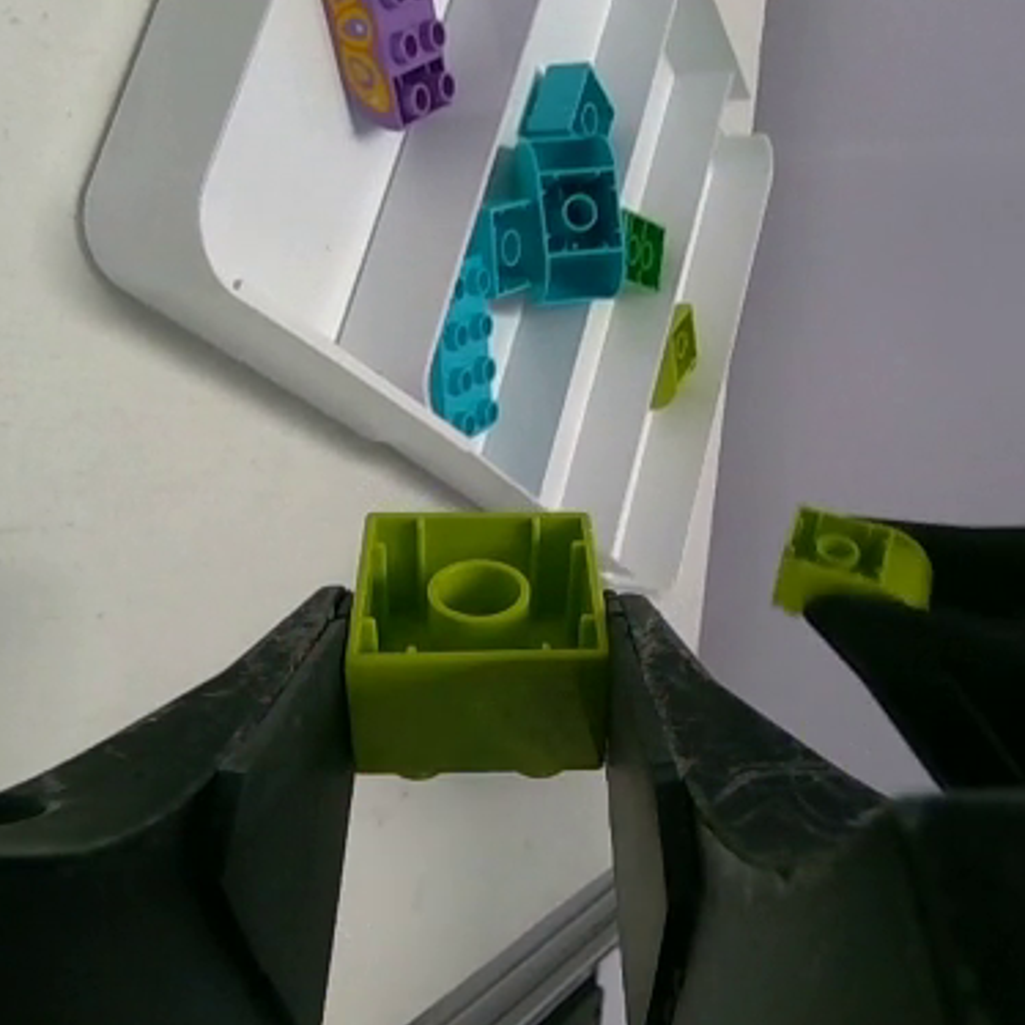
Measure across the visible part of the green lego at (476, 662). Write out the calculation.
True span ≈ 3.4 cm
Edge pixels: (476, 516), (476, 771)
Apparent span = 771 − 516 = 255 px
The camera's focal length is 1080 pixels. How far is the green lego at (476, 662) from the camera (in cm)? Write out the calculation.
Depth = focal length × true span ÷ apparent span = 1080 × 3.4 ÷ 255 = 14.4 cm
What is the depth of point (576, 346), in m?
0.43
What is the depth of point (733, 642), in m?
0.76
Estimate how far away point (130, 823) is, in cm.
7.0
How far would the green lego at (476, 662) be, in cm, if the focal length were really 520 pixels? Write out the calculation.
Depth = focal length × true span ÷ apparent span = 520 × 3.4 ÷ 255 = 6.9 cm
